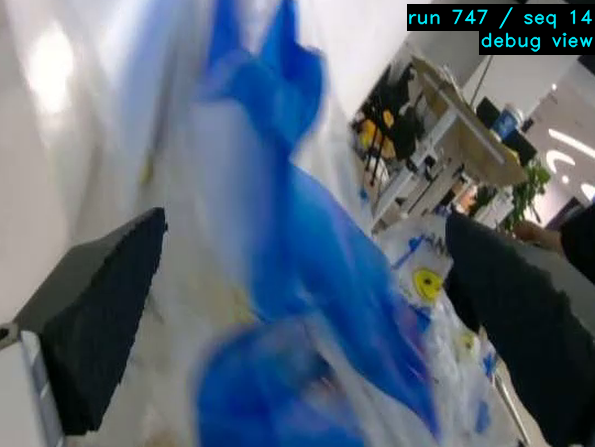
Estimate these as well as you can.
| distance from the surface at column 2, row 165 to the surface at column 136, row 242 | 0.144 m |
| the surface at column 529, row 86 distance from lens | 4.440 m |
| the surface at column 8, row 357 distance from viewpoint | 0.064 m |
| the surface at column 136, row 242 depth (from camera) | 0.103 m |
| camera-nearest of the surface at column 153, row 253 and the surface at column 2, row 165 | the surface at column 153, row 253 |
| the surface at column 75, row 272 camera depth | 0.083 m |
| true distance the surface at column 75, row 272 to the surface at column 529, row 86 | 5.343 m |
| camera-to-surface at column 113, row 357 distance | 0.091 m |
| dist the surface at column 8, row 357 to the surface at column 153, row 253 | 0.054 m |
